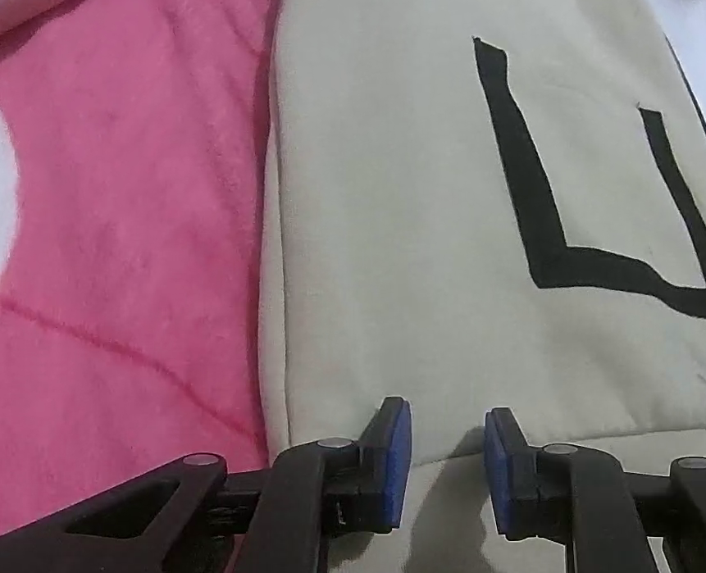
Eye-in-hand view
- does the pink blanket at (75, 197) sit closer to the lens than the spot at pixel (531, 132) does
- yes
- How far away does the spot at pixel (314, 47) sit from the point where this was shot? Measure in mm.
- about 188 mm
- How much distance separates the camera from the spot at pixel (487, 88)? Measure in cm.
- about 22.4 cm
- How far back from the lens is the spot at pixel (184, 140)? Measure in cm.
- about 18.1 cm
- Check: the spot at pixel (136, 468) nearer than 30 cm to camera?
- yes
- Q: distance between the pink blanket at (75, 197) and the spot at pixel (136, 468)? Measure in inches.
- about 3.0 in
